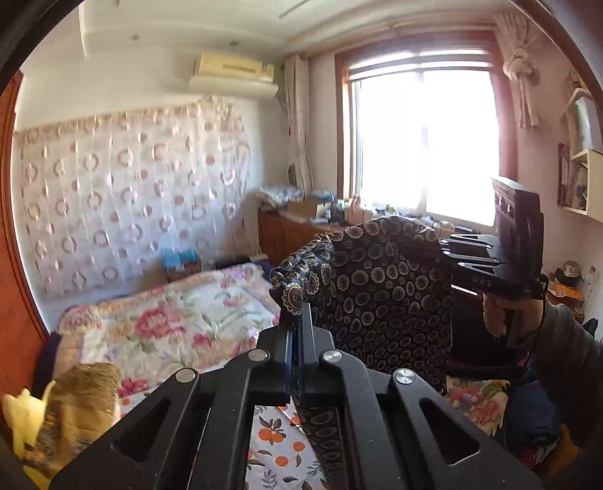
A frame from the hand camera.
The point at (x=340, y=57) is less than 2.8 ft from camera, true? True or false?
False
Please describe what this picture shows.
A wide-angle view of a bright bedroom shows a black gripper at a piece of dark patterned cloth, with a floral bed, a window and a person's hand holding another black device on the right.
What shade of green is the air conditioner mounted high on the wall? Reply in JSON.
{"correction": "The air conditioner is not green", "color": "cream or pale yellow"}
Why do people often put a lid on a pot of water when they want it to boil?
A lid traps heat and steam, so the water boils sooner.
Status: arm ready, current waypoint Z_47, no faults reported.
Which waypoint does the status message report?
The status message reports waypoint Z_47.
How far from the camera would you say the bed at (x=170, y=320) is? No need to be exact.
3 ft
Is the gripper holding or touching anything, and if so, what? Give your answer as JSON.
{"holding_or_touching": true, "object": "dark fabric with a pattern of small circles"}
